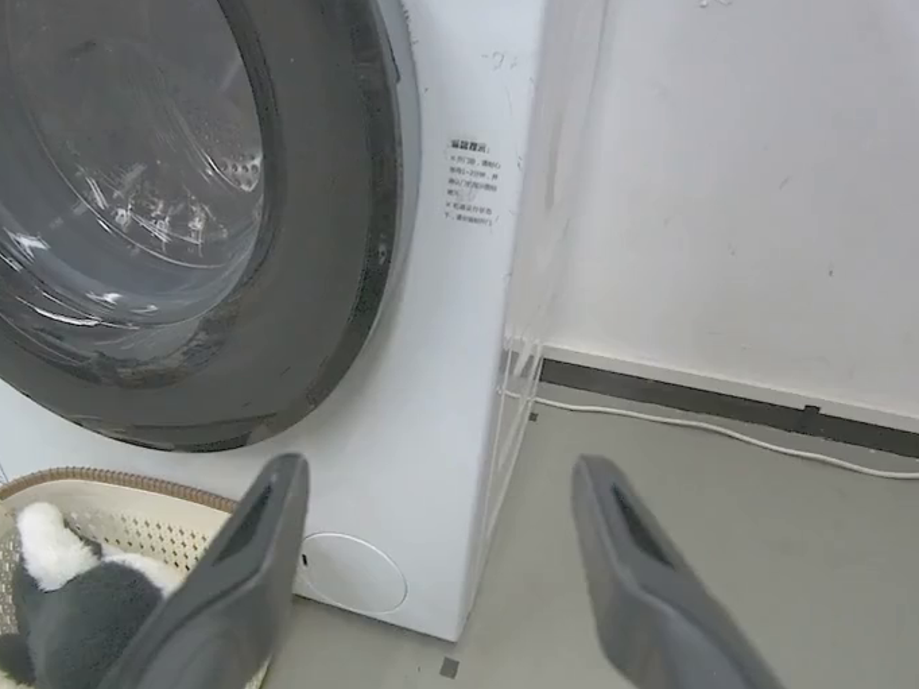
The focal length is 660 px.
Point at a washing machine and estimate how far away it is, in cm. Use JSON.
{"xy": [200, 167], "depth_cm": 48.4}
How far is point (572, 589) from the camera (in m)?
0.742
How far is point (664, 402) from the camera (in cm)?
100.6
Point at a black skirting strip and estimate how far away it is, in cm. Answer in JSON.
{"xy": [624, 386], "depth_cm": 101.3}
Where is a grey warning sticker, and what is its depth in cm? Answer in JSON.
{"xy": [474, 167], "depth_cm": 37.5}
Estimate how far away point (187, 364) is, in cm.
47.7
